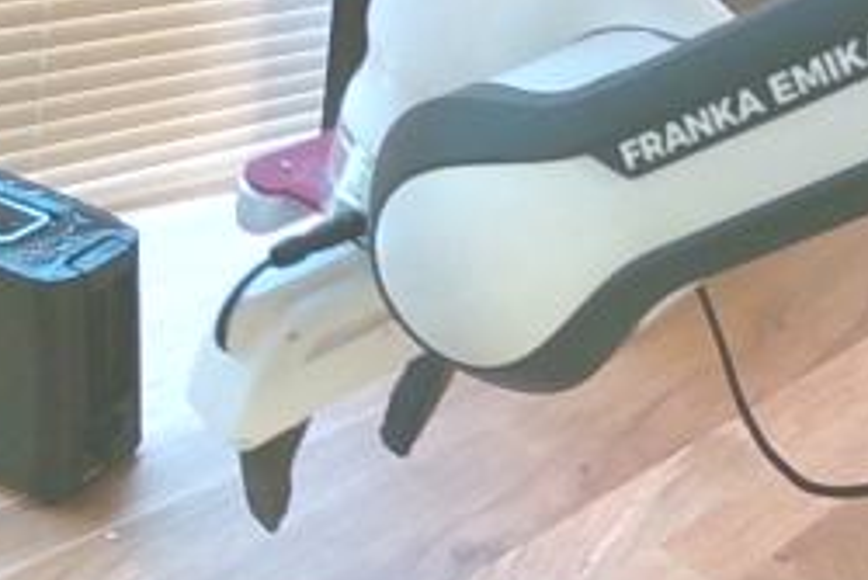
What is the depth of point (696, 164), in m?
0.374
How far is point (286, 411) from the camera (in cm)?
57.1
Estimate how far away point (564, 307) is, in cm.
40.3
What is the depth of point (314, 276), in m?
0.545
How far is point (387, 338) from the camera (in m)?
0.600
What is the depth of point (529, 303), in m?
0.404
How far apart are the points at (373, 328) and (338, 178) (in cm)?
7.1
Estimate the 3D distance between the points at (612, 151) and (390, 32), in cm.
15.4
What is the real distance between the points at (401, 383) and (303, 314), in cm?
17.2
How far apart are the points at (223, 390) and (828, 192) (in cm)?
28.3
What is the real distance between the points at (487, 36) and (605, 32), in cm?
4.2
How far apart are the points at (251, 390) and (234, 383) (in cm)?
0.7
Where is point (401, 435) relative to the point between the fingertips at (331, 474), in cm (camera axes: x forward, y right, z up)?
2.1, 3.2, 1.5
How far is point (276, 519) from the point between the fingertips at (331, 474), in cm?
4.9
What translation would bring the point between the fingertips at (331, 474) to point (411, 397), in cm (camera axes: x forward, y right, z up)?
0.7, 3.9, 3.7
